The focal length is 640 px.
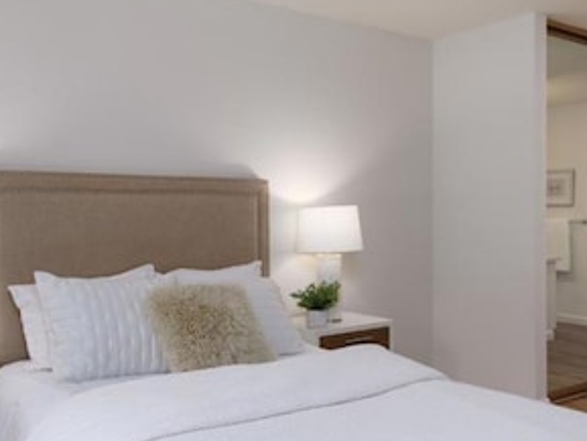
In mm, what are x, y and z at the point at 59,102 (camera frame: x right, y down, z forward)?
(-1109, -558, 2881)

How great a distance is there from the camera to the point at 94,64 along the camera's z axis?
299cm

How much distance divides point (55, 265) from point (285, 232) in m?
1.46

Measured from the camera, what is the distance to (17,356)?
2659 mm

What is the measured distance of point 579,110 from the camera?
453 cm

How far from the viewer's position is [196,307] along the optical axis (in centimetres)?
249

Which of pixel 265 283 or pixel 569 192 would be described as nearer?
pixel 265 283

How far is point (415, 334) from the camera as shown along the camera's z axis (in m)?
4.46

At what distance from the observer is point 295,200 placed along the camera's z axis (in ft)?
12.6

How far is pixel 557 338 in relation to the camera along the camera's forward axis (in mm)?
4505

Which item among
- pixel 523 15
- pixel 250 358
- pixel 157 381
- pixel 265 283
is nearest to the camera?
pixel 157 381

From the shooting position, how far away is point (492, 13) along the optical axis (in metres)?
4.02

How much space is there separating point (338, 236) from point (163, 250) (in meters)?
1.02

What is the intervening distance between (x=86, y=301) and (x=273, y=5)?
213 cm

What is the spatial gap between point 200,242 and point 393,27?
6.60 feet

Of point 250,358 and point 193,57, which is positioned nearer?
point 250,358

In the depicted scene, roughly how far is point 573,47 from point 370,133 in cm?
144

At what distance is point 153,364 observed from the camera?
95.8 inches

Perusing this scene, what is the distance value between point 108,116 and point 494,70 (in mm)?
2485

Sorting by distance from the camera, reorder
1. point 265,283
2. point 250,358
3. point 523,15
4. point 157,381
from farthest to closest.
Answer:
point 523,15, point 265,283, point 250,358, point 157,381

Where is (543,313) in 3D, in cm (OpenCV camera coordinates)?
(145, 56, 407)

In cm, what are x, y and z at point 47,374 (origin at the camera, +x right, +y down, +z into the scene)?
(-97, 61, 239)

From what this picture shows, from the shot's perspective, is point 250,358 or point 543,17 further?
point 543,17
